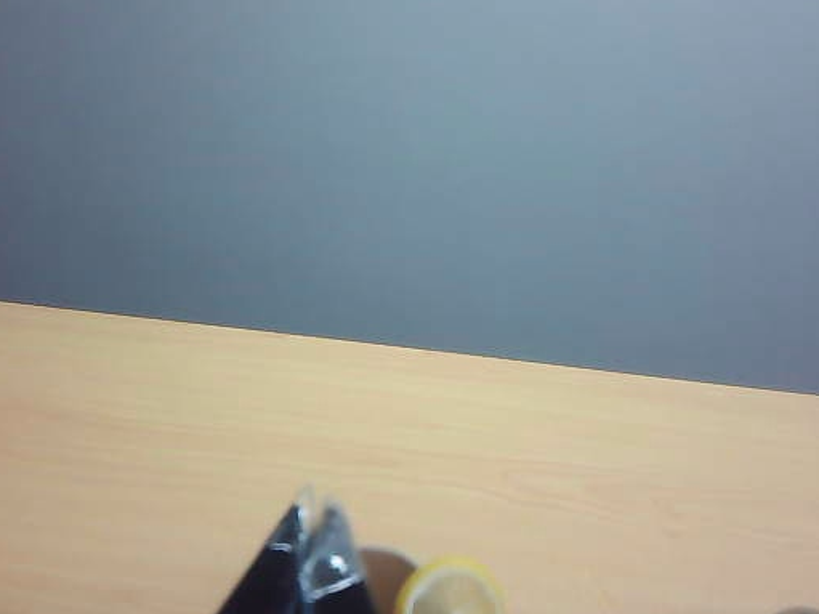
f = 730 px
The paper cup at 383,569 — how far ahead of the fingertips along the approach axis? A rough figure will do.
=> 18cm
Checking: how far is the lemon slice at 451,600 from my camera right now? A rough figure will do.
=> 34cm
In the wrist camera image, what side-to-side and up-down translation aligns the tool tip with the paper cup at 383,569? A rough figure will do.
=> Right 1cm, down 25cm
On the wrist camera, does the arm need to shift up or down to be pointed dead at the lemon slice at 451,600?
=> Down
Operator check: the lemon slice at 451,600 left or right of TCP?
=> Right
